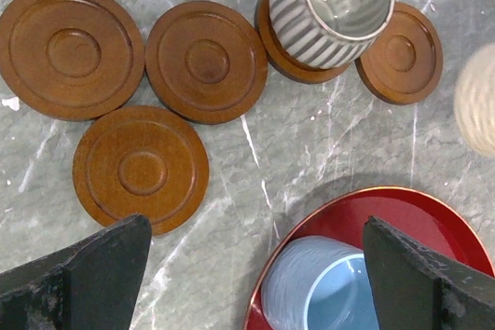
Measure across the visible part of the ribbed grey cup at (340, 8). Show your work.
Actual size ≈ 10.4 cm
Endpoints: (268, 8), (392, 8)
Apparent size = 392 − 268 = 124 px
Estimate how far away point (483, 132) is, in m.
0.323
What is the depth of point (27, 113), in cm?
31.5
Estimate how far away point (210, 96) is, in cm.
35.7
